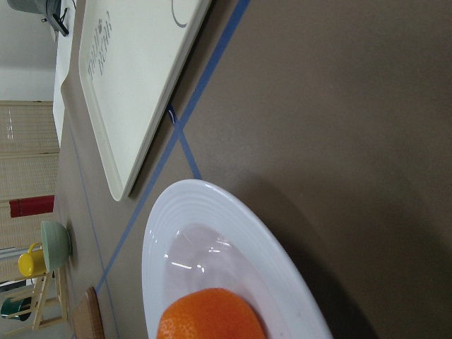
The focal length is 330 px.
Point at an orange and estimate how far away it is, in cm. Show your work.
Pixel: (210, 313)
Endpoints: (163, 313), (255, 313)
Size in pixels = 255 - 163 = 92 px
Physical size ≈ 5.5 cm
Depth = focal length × physical size / size in pixels = 330 × 5.5 / 92 = 19.7 cm
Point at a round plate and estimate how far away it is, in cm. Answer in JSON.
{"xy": [206, 241], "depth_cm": 22.0}
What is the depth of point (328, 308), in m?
0.17
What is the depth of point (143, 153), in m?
0.33
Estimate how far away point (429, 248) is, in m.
0.12
